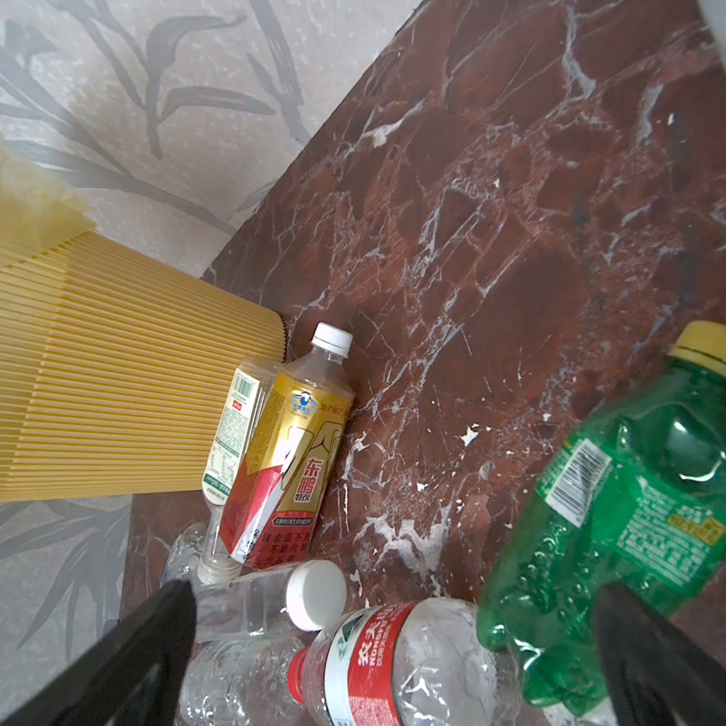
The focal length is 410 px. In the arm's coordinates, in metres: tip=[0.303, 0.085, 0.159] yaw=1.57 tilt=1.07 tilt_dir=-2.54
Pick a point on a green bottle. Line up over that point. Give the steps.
Green bottle: at (630, 512)
Spot straight below the gripper: (573, 564)
Error right in the image ≈ 0.022 m
Error up in the image ≈ 0.018 m
Image right, in the arm's axes = (cos(yaw), sin(yaw)) = (cos(1.57), sin(1.57)) = (0.001, 1.000)
Image up, in the arm's axes = (-sin(yaw), cos(yaw)) = (-1.000, 0.001)
Move = error right × image right + error up × image up = 0.022 × (0.001, 1.000) + 0.018 × (-1.000, 0.001) = (-0.018, 0.022) m
Goal = tip + move = (0.303, 0.085) + (-0.018, 0.022) = (0.285, 0.107) m
Length of the move = √((-0.018)² + 0.022²) = 0.028 m
Lined up already (within 0.02 m)? 0.028 ≥ 0.02, so no
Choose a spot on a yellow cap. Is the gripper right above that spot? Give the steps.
Yellow cap: at (715, 346)
Spot straight below the gripper: (573, 564)
Error right in the image ≈ 0.062 m
Error up in the image ≈ 0.075 m
Image right, in the arm's axes = (cos(yaw), sin(yaw)) = (cos(1.57), sin(1.57)) = (0.001, 1.000)
Image up, in the arm's axes = (-sin(yaw), cos(yaw)) = (-1.000, 0.001)
Move = error right × image right + error up × image up = 0.062 × (0.001, 1.000) + 0.075 × (-1.000, 0.001) = (-0.075, 0.062) m
Goal = tip + move = (0.303, 0.085) + (-0.075, 0.062) = (0.228, 0.147) m
Length of the move = √((-0.075)² + 0.062²) = 0.097 m
Lined up (within 0.02 m)? 0.097 ≥ 0.02, so no
